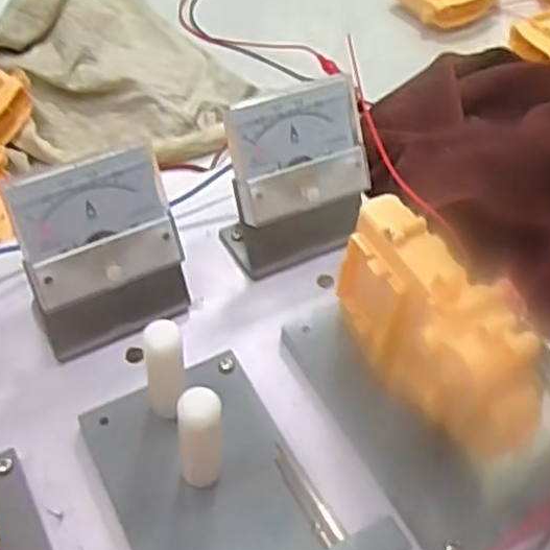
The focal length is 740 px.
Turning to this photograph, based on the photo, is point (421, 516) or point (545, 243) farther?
point (545, 243)

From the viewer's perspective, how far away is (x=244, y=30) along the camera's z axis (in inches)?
24.33

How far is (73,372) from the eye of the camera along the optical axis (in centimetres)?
32.1

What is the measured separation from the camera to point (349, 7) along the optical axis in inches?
25.46

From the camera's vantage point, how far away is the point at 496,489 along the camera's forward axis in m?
0.28

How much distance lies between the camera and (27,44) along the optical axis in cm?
52.9

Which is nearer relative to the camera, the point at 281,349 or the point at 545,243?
the point at 281,349

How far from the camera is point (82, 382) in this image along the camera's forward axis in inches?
12.54

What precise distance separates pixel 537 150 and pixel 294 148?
5.47 inches

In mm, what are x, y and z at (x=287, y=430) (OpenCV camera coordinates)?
(5, 63, 304)

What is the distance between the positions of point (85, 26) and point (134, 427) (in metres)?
0.35

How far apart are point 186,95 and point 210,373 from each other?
0.962 ft

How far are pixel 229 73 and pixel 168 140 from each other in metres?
0.08

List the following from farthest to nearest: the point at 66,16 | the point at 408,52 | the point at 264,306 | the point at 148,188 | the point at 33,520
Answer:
the point at 408,52 > the point at 66,16 > the point at 264,306 > the point at 148,188 > the point at 33,520

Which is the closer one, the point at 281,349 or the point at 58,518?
the point at 58,518

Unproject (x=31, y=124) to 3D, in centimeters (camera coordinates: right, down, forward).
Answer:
(-16.4, -10.1, 48.9)

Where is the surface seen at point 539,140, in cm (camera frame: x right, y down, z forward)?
(14.0, -7.2, 39.9)

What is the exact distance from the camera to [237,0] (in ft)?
2.12

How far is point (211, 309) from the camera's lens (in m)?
0.34

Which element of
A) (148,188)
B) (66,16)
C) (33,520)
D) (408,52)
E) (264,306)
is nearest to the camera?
(33,520)

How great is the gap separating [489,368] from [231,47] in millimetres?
427

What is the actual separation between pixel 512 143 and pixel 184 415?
0.809ft

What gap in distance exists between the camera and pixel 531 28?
23.00 inches
